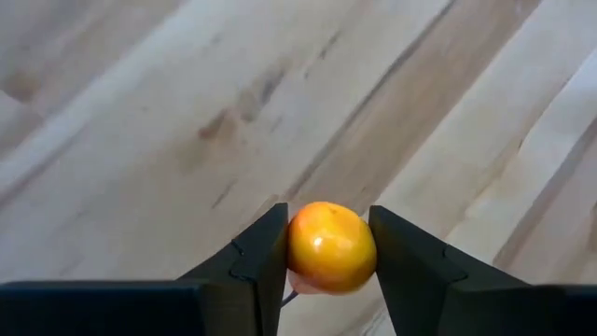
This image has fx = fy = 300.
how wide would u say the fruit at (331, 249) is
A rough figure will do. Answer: Roughly 27 mm.
